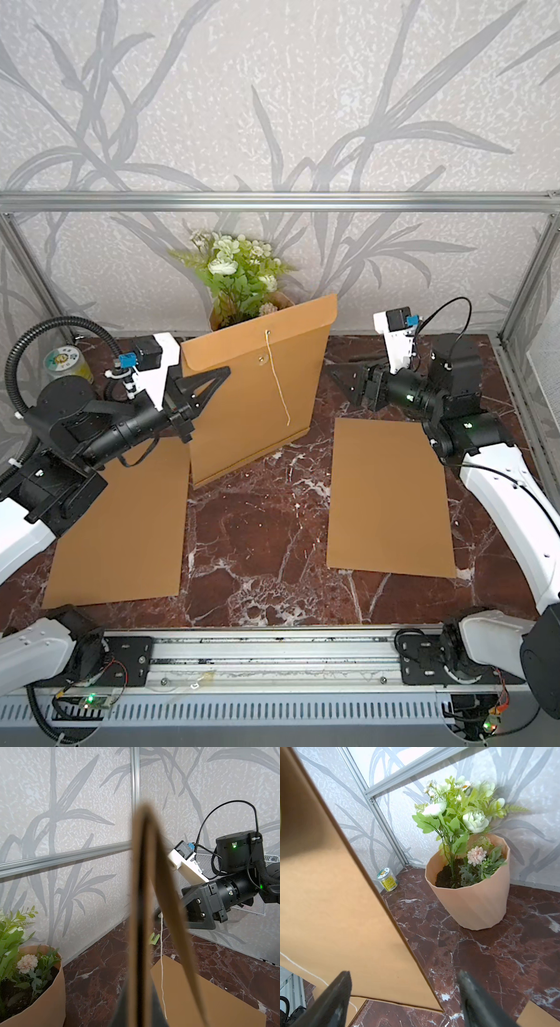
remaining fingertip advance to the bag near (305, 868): 0.027 meters
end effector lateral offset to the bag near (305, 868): Left: 0.059 meters
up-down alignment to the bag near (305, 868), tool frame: Up: 0.055 meters
